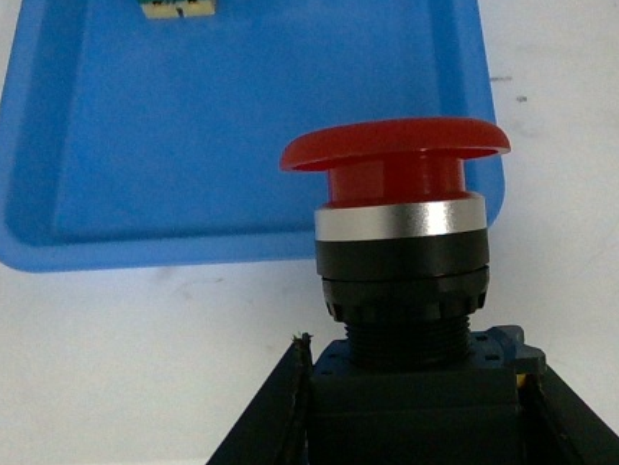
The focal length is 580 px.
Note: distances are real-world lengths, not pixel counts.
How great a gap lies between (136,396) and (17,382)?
6.3 centimetres

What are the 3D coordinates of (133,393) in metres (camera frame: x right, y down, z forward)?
(-0.088, 0.081, 0.296)

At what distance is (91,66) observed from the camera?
365 mm

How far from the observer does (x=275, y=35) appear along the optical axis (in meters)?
0.361

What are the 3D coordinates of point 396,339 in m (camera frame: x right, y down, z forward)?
(0.013, 0.016, 0.087)

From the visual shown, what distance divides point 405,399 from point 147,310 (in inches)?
9.78

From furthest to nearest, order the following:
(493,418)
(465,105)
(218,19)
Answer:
(218,19), (465,105), (493,418)

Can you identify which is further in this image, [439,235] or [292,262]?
[292,262]

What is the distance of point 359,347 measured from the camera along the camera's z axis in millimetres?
90

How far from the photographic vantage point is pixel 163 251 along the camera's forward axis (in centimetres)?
28.5

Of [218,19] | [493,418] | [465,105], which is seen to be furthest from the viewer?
[218,19]

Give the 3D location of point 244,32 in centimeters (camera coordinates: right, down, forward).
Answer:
(-4.1, -12.6, 36.4)

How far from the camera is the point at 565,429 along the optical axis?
0.244 feet

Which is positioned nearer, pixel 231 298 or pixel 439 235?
pixel 439 235

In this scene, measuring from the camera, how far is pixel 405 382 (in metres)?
0.084

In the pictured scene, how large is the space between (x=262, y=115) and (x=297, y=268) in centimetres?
9.6

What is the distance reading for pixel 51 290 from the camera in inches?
12.62

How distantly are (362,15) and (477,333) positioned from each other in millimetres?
304

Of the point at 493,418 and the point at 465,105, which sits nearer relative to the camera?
the point at 493,418

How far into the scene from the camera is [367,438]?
0.274 ft

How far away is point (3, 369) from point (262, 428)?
0.919 ft

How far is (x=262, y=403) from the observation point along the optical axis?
81 mm

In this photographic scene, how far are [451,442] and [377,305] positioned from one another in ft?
0.073
